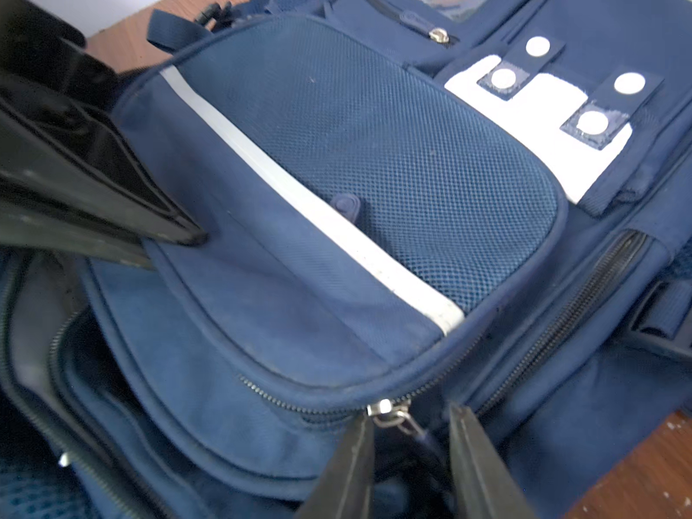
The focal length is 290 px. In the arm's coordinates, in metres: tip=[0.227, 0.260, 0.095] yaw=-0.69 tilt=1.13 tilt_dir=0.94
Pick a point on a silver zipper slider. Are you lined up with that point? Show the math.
Silver zipper slider: pixel (384, 409)
Where the gripper would land if lowered straight down: (391, 422)
Gap right in the picture ≈ -0.001 m
Gap up in the picture ≈ 0.003 m
Picture right, in the arm's axes = (cos(yaw), sin(yaw)) = (cos(-0.69), sin(-0.69)) = (0.771, -0.637)
Picture up, in the arm's axes = (-sin(yaw), cos(yaw)) = (0.637, 0.771)
Move = gap right · picture right + gap up · picture up = -0.001 · (0.771, -0.637) + 0.003 · (0.637, 0.771) = (0.001, 0.003) m
Goal = tip + move = (0.227, 0.260) + (0.001, 0.003) = (0.228, 0.263) m
Distance to move = √(0.001² + 0.003²) = 0.003 m
Lined up (within 0.02 m)? 0.003 < 0.02, so yes
